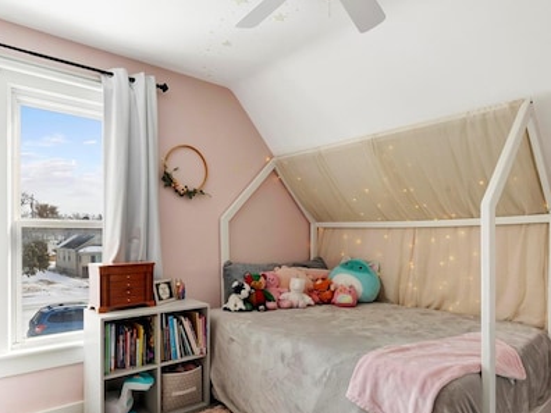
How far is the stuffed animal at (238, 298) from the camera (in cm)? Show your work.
Opposite edges: (236, 280), (236, 311)
Real size ~ 22.9 cm
Size in pixels = 311 - 280 = 31 px
Focal length ~ 390 px
Depth = focal length * real size / size in pixels = 390 * 22.9 / 31 = 288.1 cm
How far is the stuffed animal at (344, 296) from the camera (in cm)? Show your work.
Opposite edges: (332, 296), (358, 296)
Real size ~ 20.1 cm
Size in pixels = 358 - 332 = 26 px
Depth = focal length * real size / size in pixels = 390 * 20.1 / 26 = 301.5 cm
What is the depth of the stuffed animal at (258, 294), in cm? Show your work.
Opposite edges: (259, 273), (260, 310)
Real size ~ 27.8 cm
Size in pixels = sqrt((260 - 259)**2 + (310 - 273)**2) = 37 px
Depth = focal length * real size / size in pixels = 390 * 27.8 / 37 = 293.0 cm
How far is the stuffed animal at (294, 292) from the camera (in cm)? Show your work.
Opposite edges: (278, 303), (314, 303)
Real size ~ 28.1 cm
Size in pixels = 314 - 278 = 36 px
Depth = focal length * real size / size in pixels = 390 * 28.1 / 36 = 304.4 cm
